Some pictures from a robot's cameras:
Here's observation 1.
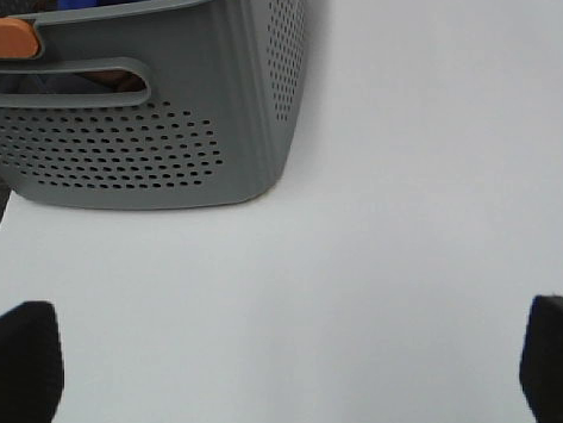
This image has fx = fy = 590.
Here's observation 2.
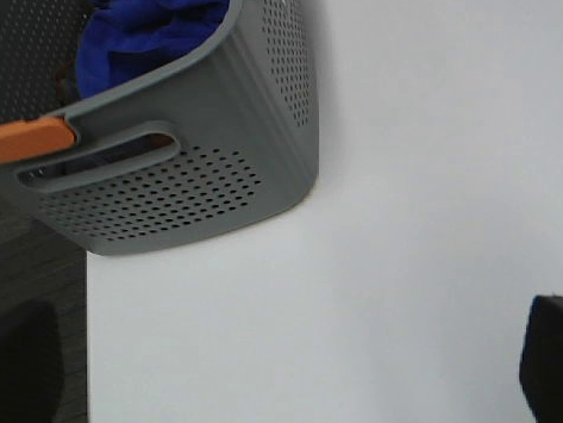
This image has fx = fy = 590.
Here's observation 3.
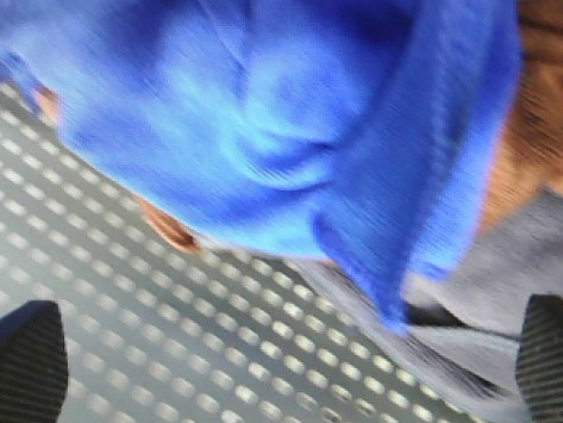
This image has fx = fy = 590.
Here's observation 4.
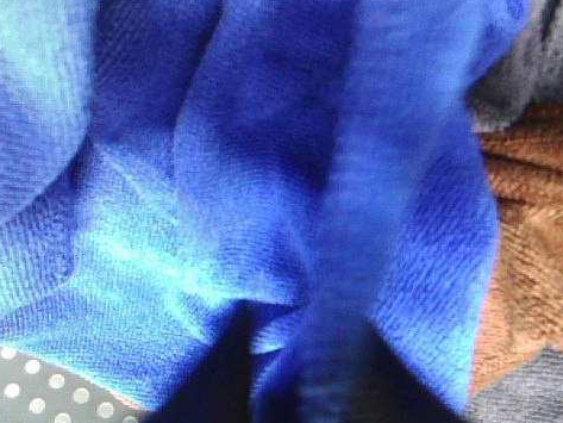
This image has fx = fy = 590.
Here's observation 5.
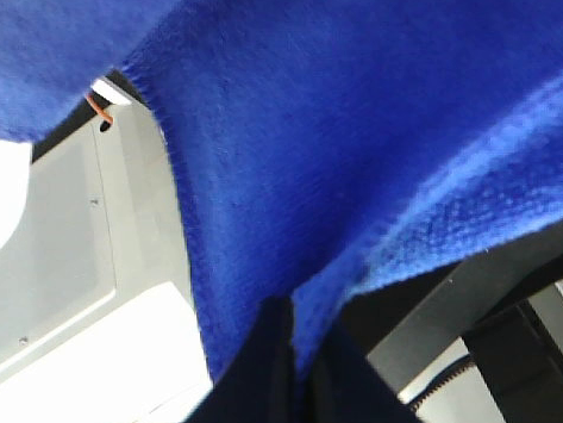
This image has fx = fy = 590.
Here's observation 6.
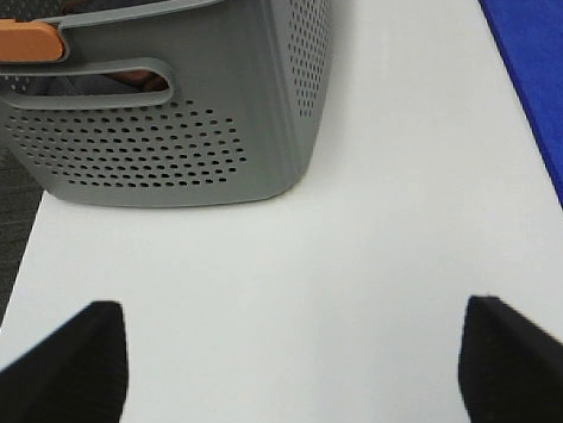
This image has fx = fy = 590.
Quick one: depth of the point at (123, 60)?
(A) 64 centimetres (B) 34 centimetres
B
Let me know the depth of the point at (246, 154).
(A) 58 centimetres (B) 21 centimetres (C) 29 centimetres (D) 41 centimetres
D
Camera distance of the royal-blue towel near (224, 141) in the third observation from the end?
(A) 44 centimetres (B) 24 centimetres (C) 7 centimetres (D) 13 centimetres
D
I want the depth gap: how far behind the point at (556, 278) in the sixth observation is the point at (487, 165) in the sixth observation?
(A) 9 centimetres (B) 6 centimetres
B
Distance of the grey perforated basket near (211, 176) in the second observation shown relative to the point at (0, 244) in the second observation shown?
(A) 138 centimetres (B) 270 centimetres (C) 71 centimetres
A
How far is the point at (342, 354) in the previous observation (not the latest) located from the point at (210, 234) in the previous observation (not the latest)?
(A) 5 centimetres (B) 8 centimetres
A
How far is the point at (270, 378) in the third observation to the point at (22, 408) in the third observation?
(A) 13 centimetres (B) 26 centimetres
A
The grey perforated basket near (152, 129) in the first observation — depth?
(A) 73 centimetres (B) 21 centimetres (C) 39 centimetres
C
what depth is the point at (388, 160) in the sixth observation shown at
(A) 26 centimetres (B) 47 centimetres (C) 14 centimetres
B
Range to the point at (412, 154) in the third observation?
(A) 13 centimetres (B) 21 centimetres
A
